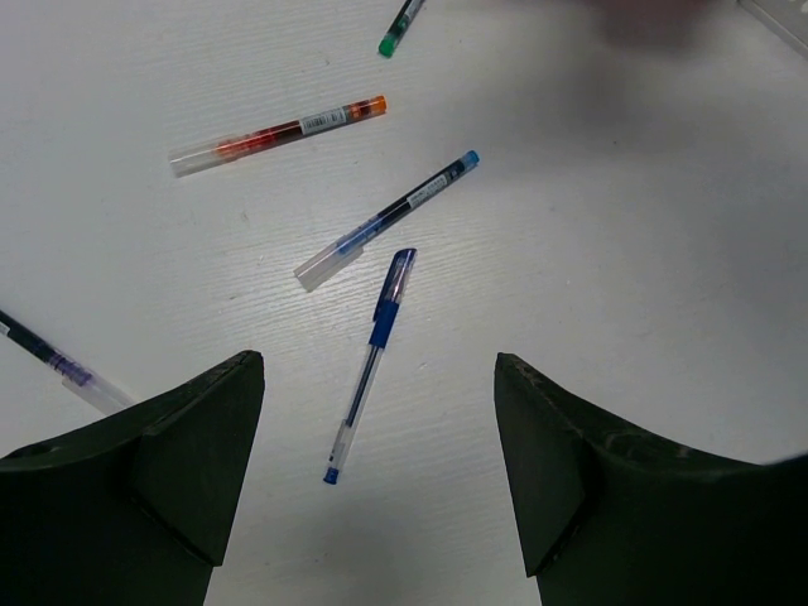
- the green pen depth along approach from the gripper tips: 276 millimetres
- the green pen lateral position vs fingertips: 7 millimetres to the right
